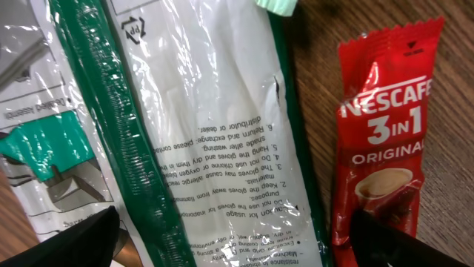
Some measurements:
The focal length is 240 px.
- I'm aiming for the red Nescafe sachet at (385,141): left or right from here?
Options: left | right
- right
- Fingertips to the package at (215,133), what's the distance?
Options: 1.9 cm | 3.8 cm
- 3.8 cm
